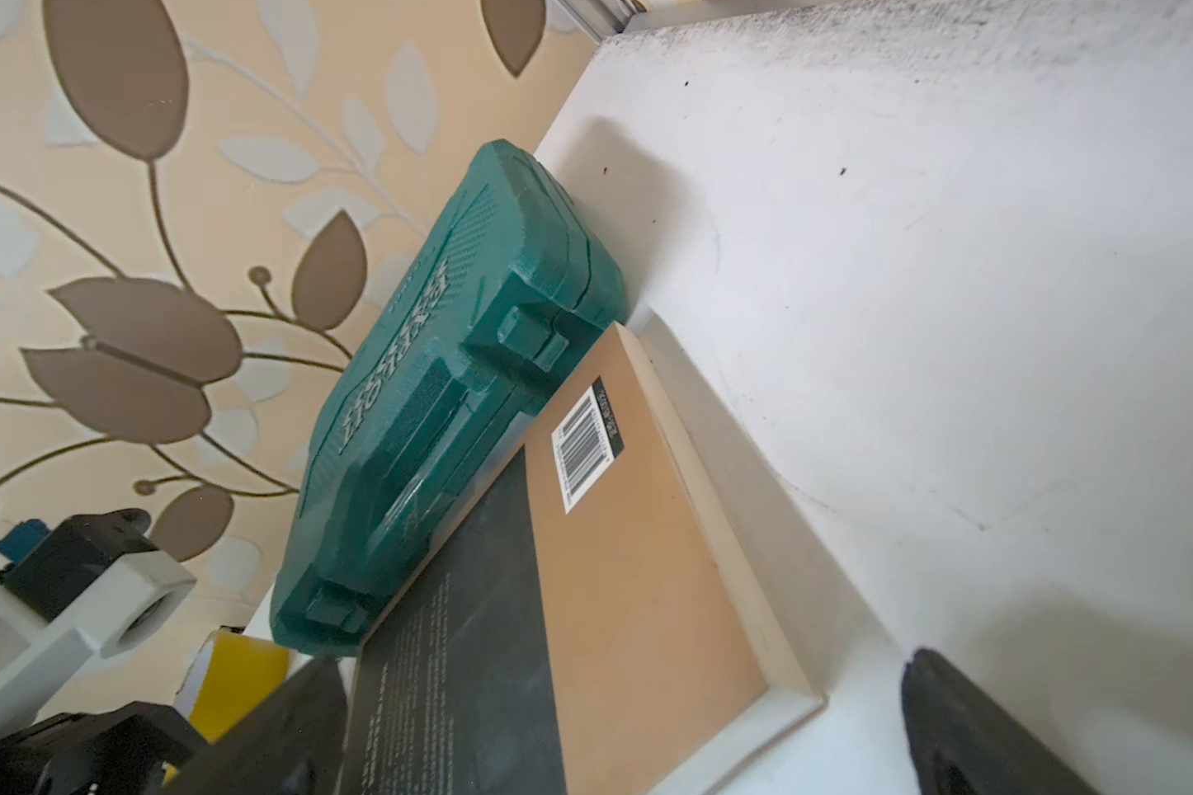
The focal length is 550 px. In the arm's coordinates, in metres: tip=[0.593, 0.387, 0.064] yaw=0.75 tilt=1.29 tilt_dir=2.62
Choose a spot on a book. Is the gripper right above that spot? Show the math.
Book: pixel (579, 674)
Where the gripper would land: (740, 721)
Error right in the image ~ -0.052 m
Error up in the image ~ 0.017 m
Image right, in the arm's axes = (cos(yaw), sin(yaw)) = (cos(0.75), sin(0.75)) = (0.732, 0.682)
Image up, in the arm's axes = (-sin(yaw), cos(yaw)) = (-0.682, 0.732)
Move = error right * image right + error up * image up = -0.052 * (0.732, 0.682) + 0.017 * (-0.682, 0.732) = (-0.050, -0.023) m
New position = tip + move = (0.593, 0.387) + (-0.050, -0.023) = (0.543, 0.364) m
Distance to move = sqrt((-0.050)**2 + (-0.023)**2) = 0.055 m
Lined up (within 0.02 m)? 0.055 >= 0.02, so no
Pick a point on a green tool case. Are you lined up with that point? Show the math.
Green tool case: pixel (508, 295)
Where the gripper would land: (740, 721)
Error right in the image ~ -0.067 m
Error up in the image ~ 0.148 m
Image right, in the arm's axes = (cos(yaw), sin(yaw)) = (cos(0.75), sin(0.75)) = (0.732, 0.682)
Image up, in the arm's axes = (-sin(yaw), cos(yaw)) = (-0.682, 0.732)
Move = error right * image right + error up * image up = -0.067 * (0.732, 0.682) + 0.148 * (-0.682, 0.732) = (-0.150, 0.063) m
New position = tip + move = (0.593, 0.387) + (-0.150, 0.063) = (0.443, 0.450) m
Distance to move = sqrt((-0.150)**2 + 0.063**2) = 0.163 m
Lined up (within 0.02 m)? 0.163 >= 0.02, so no
